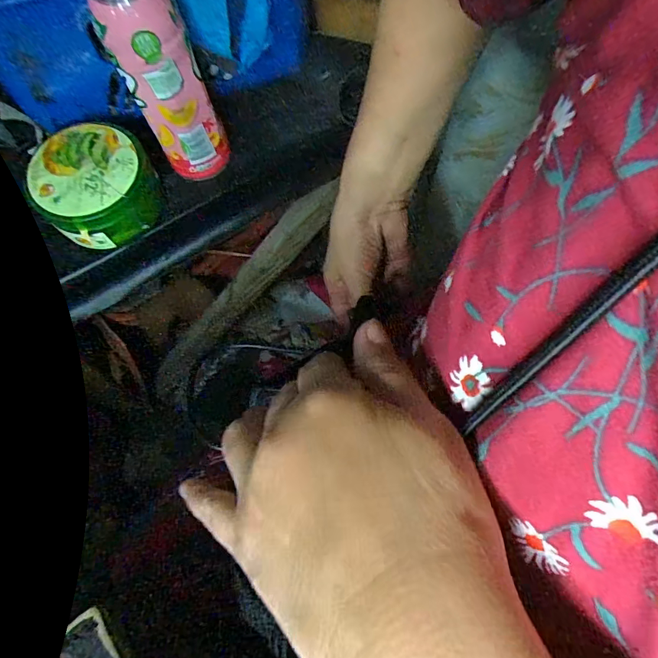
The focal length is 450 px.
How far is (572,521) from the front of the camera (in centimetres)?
12.4

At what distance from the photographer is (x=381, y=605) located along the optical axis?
109mm

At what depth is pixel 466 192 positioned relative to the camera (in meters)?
0.535

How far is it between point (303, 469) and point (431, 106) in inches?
10.71

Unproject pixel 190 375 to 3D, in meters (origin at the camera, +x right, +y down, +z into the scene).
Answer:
(-0.302, 0.101, 0.983)

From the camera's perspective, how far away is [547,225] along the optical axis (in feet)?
0.428

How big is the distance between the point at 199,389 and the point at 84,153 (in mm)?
679

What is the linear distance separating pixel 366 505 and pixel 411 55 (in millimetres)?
276

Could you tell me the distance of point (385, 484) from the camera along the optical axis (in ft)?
0.401

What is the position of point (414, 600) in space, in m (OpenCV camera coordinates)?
(0.020, 0.064, 0.107)

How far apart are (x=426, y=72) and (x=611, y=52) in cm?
20.4

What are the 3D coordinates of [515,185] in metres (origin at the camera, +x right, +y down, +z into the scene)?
(0.065, -0.049, 0.156)

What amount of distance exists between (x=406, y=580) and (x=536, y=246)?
0.321 ft

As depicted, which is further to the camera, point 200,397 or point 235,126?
point 200,397

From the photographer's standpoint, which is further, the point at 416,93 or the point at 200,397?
the point at 200,397

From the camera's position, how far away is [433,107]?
12.19 inches

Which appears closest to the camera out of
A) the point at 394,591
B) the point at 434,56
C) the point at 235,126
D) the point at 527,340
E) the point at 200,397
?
the point at 394,591

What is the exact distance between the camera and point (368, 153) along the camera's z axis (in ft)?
1.052

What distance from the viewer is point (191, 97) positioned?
1.229ft

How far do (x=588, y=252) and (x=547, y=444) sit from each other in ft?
0.175

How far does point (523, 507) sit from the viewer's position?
0.434 ft

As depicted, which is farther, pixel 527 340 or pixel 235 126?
pixel 235 126

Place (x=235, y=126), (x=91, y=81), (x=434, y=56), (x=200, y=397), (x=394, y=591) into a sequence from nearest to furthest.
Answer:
(x=394, y=591) < (x=434, y=56) < (x=91, y=81) < (x=235, y=126) < (x=200, y=397)
